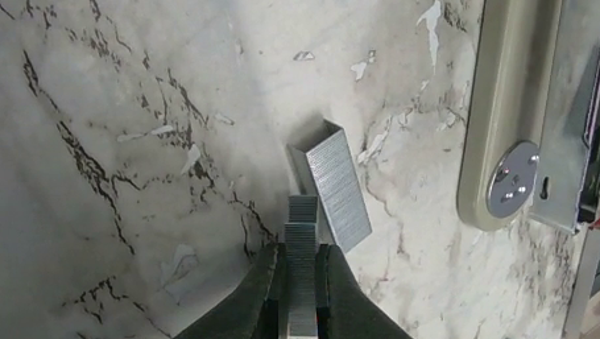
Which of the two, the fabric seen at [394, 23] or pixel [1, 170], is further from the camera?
No fabric in view.
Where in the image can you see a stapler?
[569, 34]
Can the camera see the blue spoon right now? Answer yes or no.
No.
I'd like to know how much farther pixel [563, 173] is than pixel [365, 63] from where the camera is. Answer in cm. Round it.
2
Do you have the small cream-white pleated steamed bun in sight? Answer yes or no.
No.
